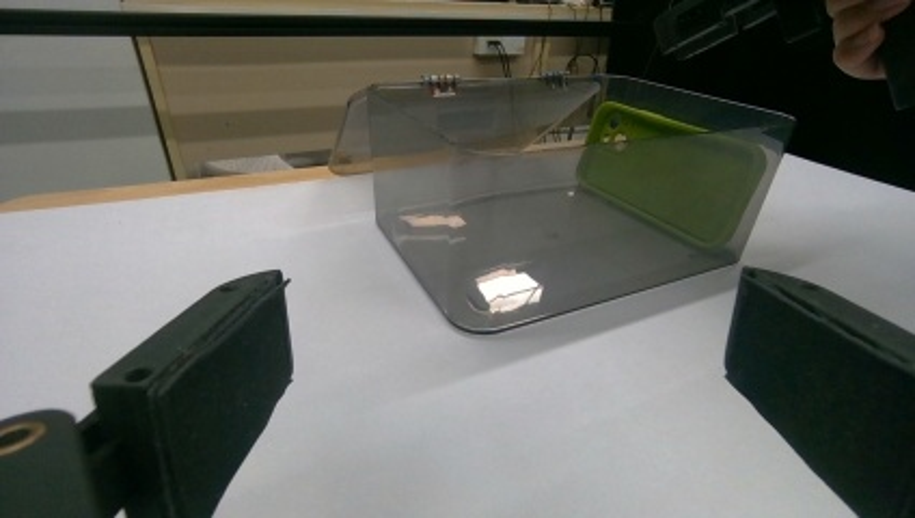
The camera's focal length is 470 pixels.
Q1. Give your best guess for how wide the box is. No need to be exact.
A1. 10 inches

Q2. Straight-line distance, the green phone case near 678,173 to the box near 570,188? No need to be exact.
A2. 3 inches

